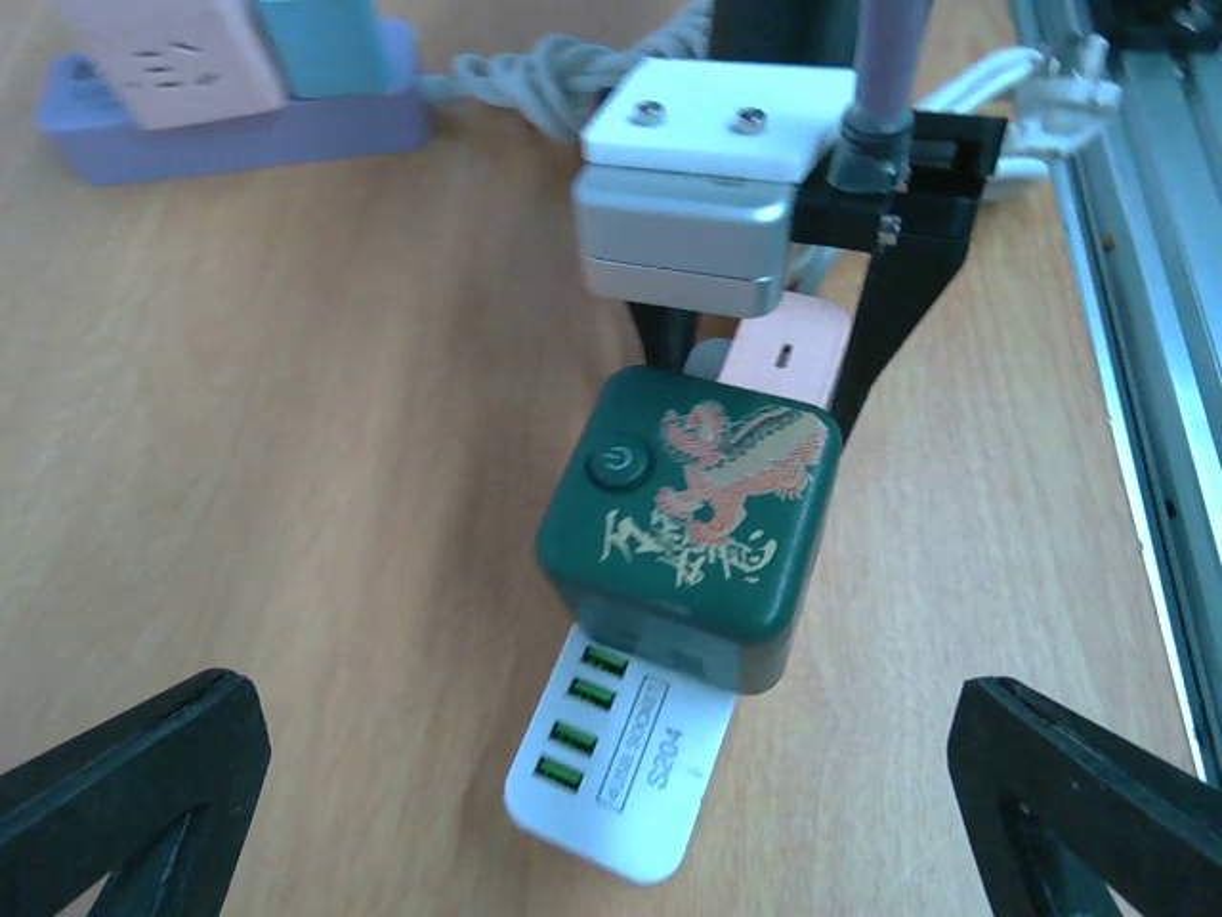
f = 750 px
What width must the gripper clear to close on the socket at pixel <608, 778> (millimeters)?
45 mm

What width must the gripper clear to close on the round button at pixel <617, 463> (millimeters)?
13 mm

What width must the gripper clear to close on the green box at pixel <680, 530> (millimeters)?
54 mm

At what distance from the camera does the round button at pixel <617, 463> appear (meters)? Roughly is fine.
0.16 m

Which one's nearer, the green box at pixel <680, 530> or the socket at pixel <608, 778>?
the green box

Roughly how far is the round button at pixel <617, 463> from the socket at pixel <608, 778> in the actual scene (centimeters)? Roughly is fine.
8 cm

